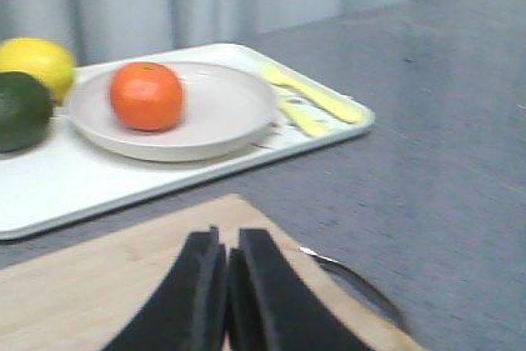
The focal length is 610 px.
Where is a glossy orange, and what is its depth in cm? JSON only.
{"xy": [146, 91], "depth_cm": 53.2}
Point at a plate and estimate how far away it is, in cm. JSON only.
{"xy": [230, 105], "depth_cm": 62.8}
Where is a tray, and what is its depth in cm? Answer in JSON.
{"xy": [5, 197], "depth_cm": 46.7}
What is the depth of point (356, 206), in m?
0.469
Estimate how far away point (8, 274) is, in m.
0.369
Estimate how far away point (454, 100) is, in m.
0.657
